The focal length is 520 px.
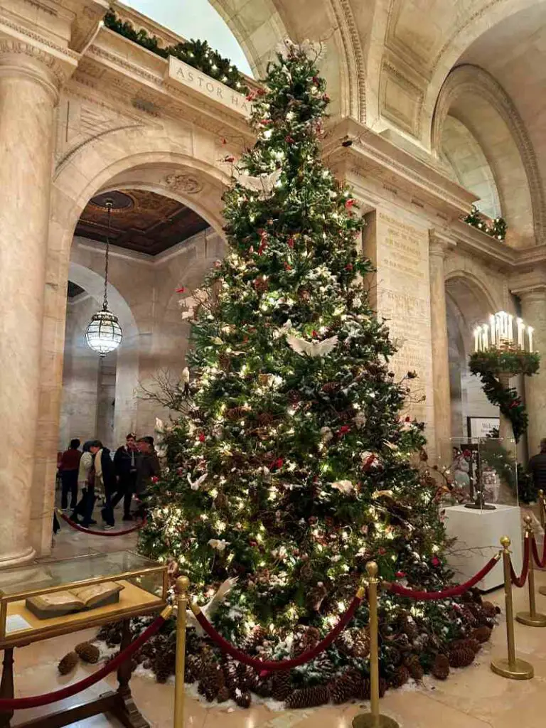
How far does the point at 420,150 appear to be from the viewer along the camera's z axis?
940 cm

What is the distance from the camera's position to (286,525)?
390 centimetres

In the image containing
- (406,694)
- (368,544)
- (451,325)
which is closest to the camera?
(406,694)

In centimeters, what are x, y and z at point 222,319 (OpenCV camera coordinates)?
(-47, -41, 481)

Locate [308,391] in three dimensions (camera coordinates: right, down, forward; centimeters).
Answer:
(28, 21, 406)

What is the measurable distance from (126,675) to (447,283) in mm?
11791

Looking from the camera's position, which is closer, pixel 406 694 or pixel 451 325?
pixel 406 694

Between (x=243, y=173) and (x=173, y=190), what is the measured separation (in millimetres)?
2723

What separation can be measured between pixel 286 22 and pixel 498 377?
697cm

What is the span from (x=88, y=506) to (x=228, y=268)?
508 centimetres

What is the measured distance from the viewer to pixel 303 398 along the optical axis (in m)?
4.10

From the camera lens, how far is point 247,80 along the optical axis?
8039 millimetres

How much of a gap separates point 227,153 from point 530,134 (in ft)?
32.4

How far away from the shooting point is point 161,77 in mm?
6641

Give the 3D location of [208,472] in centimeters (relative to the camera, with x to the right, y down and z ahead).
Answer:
(-49, 82, 395)

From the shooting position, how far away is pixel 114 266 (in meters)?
12.2

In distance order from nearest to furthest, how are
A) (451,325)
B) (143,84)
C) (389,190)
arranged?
1. (143,84)
2. (389,190)
3. (451,325)

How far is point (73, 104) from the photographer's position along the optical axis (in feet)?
20.2

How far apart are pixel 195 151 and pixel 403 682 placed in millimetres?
6577

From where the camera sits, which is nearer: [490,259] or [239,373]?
[239,373]

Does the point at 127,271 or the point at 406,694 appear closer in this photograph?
the point at 406,694

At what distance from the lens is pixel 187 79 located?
6.75 m

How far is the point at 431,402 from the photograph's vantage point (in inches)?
356
